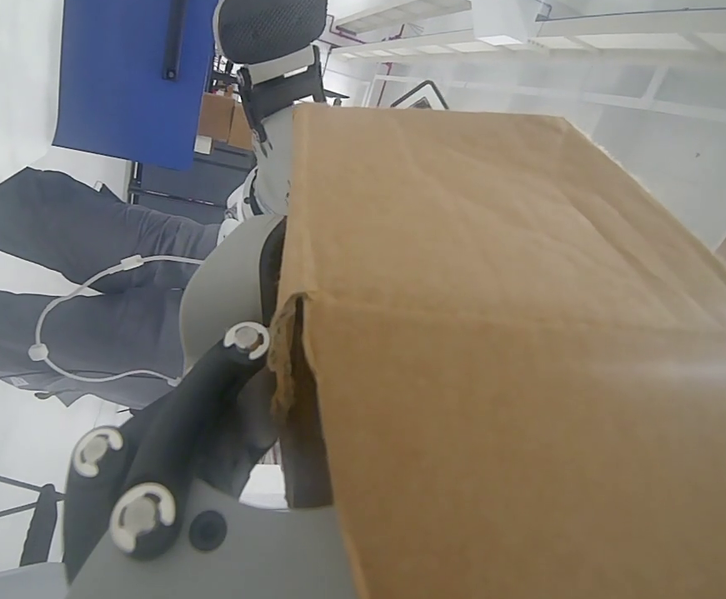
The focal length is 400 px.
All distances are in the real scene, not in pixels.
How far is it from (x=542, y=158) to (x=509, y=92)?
688.9cm

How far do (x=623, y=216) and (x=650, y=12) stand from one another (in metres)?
5.65

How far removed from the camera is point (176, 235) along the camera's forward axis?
2.692ft

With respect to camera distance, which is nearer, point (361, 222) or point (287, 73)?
point (361, 222)

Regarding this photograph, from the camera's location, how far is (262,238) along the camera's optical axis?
0.347 feet

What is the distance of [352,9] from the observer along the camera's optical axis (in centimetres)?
629.9

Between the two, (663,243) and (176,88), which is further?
(176,88)

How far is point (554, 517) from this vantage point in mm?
59

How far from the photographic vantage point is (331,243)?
0.244 ft

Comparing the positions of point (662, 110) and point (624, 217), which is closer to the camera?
point (624, 217)

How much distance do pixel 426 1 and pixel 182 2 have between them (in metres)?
6.60

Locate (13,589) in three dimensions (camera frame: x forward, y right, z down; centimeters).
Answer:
(33.1, -32.1, 27.6)

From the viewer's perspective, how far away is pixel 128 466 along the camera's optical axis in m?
0.07

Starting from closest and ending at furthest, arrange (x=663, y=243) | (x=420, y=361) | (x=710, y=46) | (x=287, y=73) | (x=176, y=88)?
(x=420, y=361) → (x=663, y=243) → (x=287, y=73) → (x=176, y=88) → (x=710, y=46)

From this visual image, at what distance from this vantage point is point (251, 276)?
0.10m

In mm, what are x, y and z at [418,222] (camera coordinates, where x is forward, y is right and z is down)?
(80, 11, -15)

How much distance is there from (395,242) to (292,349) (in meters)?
0.03

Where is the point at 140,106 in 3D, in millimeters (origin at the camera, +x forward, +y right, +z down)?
(510, -321, -280)

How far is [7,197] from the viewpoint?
2.200 feet

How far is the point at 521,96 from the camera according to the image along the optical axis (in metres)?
5.82

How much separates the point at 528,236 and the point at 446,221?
0.02m

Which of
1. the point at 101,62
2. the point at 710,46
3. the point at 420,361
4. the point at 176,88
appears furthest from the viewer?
the point at 710,46

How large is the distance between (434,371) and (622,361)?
0.102 ft
